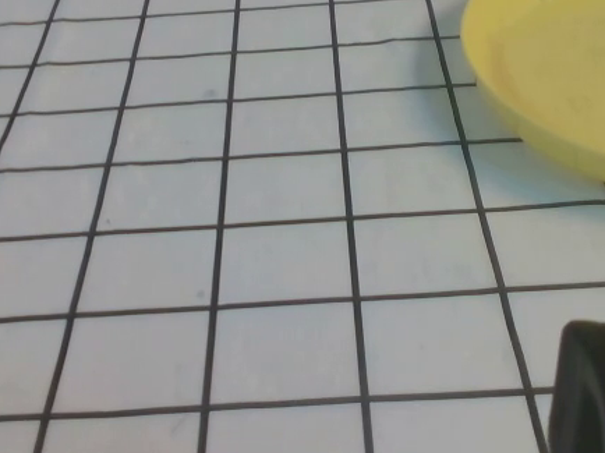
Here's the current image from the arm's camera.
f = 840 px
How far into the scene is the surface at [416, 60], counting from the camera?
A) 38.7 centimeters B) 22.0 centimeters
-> A
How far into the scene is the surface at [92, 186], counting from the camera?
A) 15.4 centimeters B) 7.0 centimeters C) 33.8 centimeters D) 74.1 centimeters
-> C
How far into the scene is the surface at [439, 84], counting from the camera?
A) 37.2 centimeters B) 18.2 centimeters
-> A
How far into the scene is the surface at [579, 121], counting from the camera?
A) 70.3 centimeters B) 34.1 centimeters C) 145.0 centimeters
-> B
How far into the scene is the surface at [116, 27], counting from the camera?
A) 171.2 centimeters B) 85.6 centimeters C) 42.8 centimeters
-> C
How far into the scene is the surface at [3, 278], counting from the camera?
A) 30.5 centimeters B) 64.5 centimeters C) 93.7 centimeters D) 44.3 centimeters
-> A
